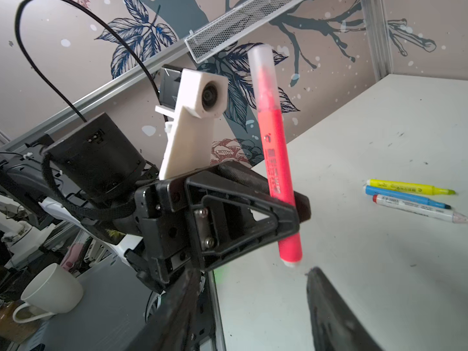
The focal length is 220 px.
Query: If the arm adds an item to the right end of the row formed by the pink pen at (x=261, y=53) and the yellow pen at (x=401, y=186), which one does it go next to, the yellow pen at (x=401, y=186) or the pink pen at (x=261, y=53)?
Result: The yellow pen.
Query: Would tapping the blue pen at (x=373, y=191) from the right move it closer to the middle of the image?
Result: Yes.
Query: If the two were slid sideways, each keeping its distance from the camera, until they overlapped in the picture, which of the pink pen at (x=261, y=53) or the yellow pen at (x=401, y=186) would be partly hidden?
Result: The yellow pen.
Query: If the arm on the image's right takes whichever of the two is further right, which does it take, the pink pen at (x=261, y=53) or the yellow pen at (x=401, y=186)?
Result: The yellow pen.
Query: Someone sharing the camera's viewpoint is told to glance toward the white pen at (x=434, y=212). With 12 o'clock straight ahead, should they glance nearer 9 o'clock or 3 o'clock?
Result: 3 o'clock.
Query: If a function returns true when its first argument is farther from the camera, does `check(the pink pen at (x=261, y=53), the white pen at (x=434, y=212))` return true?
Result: No.
